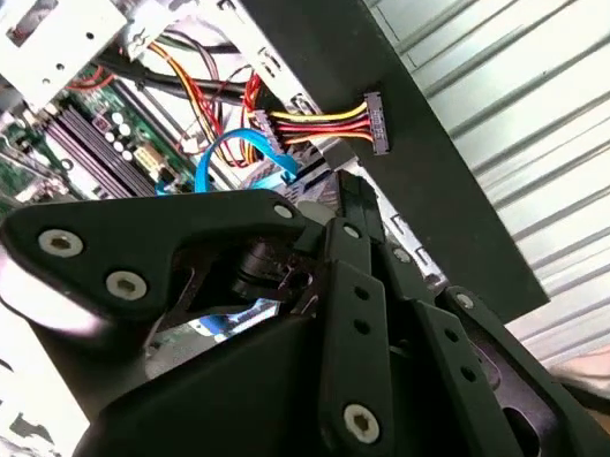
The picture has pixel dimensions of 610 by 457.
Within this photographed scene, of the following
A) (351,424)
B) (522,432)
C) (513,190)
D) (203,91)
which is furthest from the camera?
(513,190)

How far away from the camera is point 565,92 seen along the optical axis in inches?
13.33

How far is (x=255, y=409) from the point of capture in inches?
2.65

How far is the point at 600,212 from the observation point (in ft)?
1.268

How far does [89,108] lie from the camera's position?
1.159ft

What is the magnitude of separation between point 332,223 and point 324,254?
0.016 metres

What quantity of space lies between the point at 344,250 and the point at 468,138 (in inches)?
11.42

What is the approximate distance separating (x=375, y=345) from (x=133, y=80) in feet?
0.898

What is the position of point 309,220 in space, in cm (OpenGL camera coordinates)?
(0.1, 0.2, -12.7)

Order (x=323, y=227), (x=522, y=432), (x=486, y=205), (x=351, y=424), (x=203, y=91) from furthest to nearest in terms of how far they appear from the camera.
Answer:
1. (x=203, y=91)
2. (x=486, y=205)
3. (x=323, y=227)
4. (x=522, y=432)
5. (x=351, y=424)

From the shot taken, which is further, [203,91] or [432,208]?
[203,91]

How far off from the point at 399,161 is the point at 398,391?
125mm

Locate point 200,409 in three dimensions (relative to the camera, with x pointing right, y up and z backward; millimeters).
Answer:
(-15, -25, -63)

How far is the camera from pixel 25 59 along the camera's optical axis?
0.629ft

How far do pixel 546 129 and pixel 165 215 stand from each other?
0.351 m

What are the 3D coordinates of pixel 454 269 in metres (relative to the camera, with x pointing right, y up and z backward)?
(0.072, -0.020, -0.218)

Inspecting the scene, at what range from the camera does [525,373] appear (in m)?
0.102

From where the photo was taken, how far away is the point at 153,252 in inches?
3.22

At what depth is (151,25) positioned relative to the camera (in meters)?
0.278

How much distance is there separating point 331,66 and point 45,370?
0.468 feet

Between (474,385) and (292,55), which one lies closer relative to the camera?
(474,385)

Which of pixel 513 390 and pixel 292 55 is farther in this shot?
pixel 292 55

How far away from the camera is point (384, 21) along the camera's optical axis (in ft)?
1.058
